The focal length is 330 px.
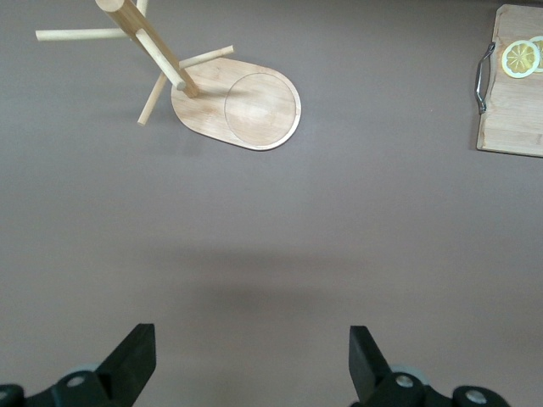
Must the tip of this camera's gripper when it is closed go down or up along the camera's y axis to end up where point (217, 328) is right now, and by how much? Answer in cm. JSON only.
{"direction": "down", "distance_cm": 15.5}

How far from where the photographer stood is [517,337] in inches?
23.57

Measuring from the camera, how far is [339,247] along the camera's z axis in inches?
22.77

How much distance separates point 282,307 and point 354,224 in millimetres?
195

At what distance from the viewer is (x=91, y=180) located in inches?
22.09

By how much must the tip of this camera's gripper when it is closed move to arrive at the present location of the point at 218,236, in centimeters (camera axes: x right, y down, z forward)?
(-8.7, -1.0, 40.9)

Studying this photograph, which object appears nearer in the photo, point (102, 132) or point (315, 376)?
point (102, 132)

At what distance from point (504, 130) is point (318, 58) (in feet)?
1.10

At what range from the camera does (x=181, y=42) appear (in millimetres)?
545

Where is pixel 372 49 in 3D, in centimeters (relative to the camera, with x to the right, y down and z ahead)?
(16.5, -26.6, 55.1)

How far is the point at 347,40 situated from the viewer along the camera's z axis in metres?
0.55

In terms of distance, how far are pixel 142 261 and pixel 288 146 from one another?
324mm

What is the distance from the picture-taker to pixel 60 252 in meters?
0.57

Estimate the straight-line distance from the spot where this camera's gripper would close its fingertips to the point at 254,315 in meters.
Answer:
0.44

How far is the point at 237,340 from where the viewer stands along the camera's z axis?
0.59 meters

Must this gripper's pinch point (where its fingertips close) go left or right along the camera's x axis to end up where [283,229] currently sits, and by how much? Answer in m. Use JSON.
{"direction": "right", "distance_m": 0.027}

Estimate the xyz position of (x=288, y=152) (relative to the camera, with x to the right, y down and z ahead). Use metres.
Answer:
(0.024, -0.094, 0.563)

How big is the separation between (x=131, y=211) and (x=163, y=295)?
0.16m

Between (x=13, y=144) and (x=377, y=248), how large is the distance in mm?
652

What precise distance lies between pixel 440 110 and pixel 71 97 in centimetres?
62.8

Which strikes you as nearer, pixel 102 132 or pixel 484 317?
pixel 102 132

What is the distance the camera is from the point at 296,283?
582 mm

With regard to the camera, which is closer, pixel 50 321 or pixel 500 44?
pixel 500 44

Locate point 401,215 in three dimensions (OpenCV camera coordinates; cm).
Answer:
(22.4, 1.5, 57.6)

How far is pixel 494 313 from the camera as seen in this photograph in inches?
23.38
